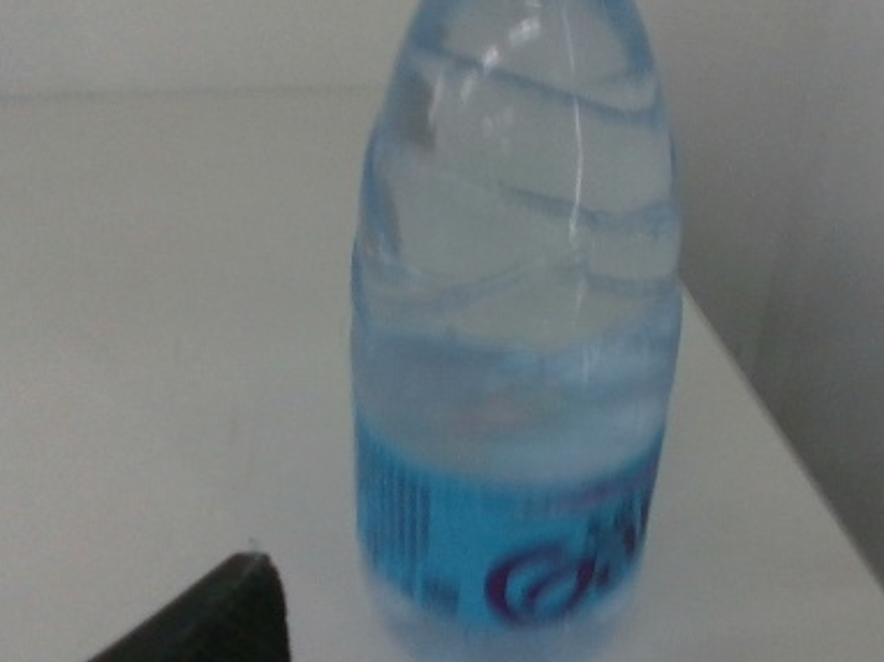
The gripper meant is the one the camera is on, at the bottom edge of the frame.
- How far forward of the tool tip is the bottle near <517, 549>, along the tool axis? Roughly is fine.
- 6 centimeters
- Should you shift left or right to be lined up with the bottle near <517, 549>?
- Left
